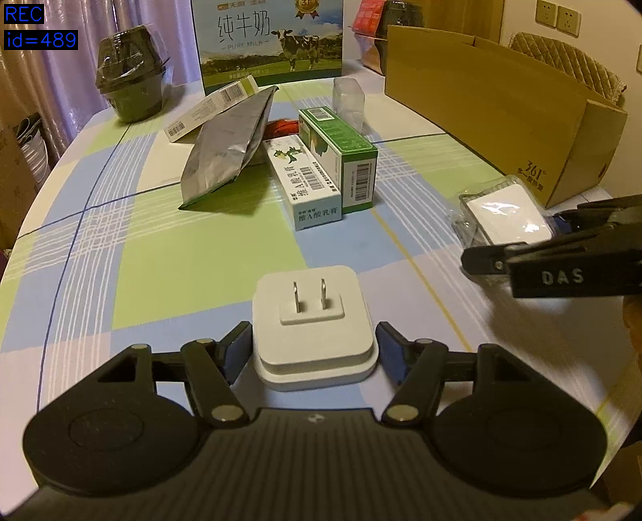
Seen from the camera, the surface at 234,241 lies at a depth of 8.8 inches.
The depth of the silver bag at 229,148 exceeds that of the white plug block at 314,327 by 3.9 inches.
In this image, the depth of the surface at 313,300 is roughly 5.7 inches.
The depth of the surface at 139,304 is 7.2 inches.
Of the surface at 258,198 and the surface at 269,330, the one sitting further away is the surface at 258,198.
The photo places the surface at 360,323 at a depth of 5.4 inches.
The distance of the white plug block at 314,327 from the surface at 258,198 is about 6.2 inches.
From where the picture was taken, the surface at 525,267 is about 4.4 inches away.
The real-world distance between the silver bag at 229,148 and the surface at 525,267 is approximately 9.0 inches.
